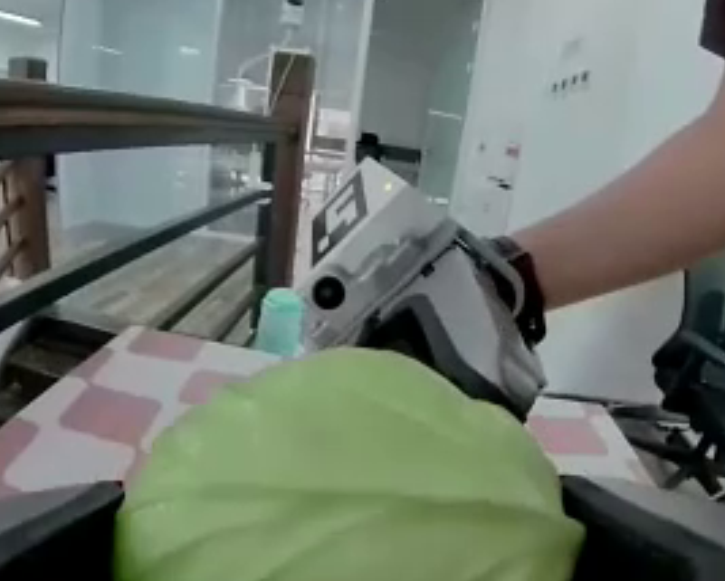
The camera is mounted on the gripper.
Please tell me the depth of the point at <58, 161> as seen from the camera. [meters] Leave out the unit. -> 3.23
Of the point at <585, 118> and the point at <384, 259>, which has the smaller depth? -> point at <384, 259>
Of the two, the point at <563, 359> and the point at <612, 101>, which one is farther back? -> point at <563, 359>
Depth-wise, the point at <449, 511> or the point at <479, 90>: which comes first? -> point at <449, 511>
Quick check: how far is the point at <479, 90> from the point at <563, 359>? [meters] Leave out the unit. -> 2.36
